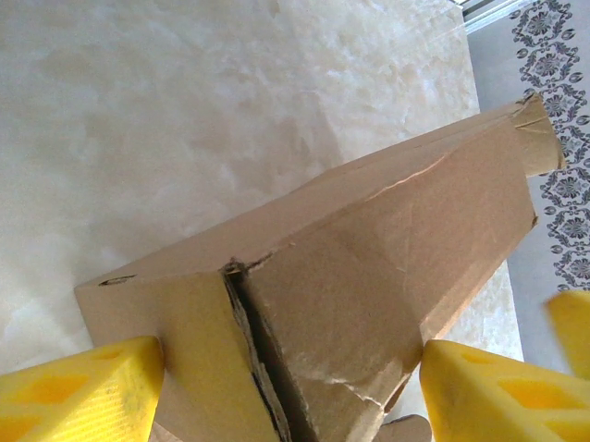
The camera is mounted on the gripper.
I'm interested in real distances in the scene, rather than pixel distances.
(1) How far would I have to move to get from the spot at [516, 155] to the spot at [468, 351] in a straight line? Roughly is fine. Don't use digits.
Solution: Ten centimetres.
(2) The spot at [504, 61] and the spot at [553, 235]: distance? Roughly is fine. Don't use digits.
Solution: Twenty-eight centimetres.
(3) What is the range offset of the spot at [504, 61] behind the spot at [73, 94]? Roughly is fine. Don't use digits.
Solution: Thirty-eight centimetres.
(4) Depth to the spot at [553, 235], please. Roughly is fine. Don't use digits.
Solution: Fifty-five centimetres.
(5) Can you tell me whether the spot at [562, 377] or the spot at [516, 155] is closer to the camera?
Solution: The spot at [562, 377].
